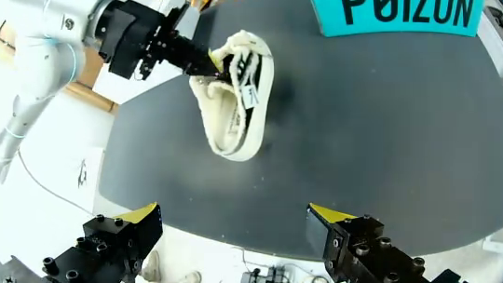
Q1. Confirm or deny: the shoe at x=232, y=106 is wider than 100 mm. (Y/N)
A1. Y

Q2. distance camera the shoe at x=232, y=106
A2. 339 mm from the camera.

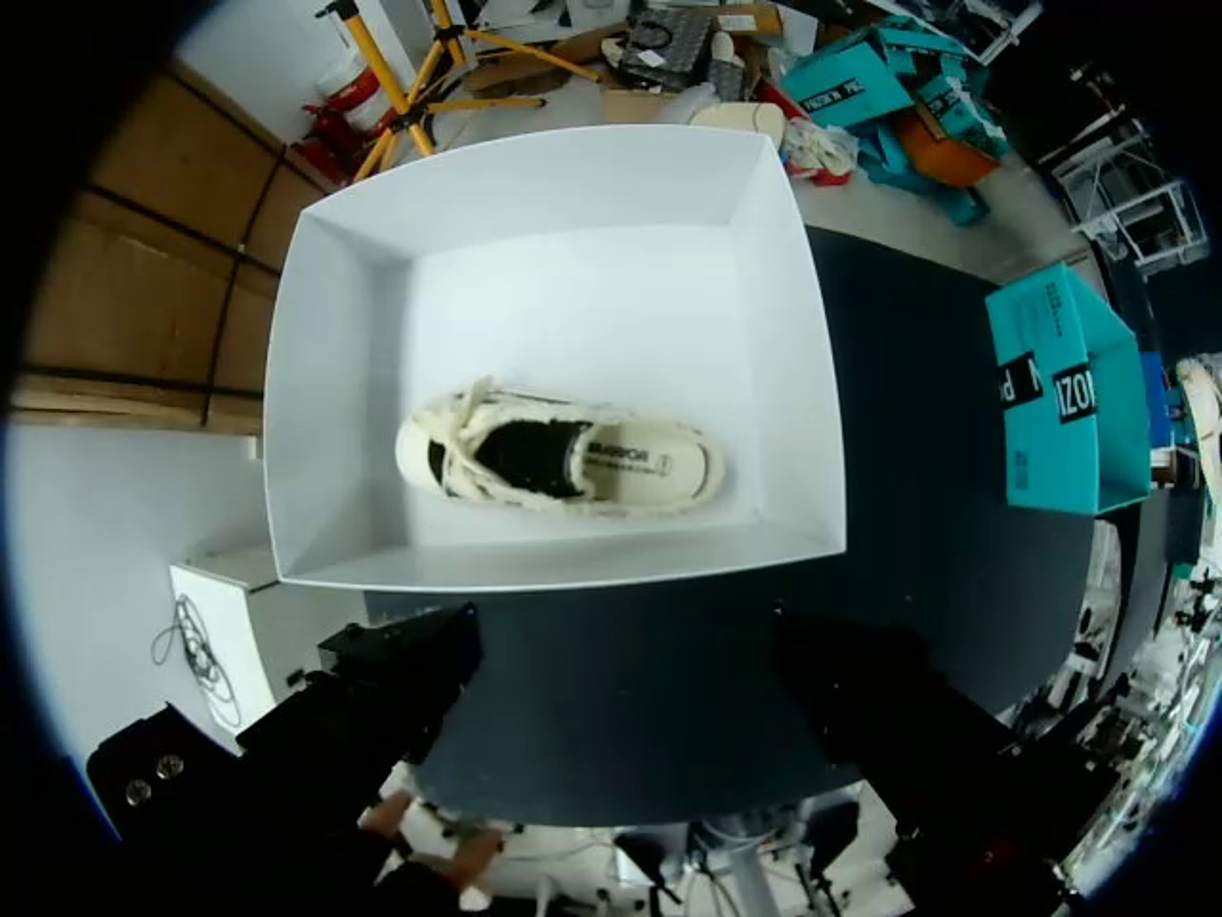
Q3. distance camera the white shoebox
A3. 340 mm from the camera.

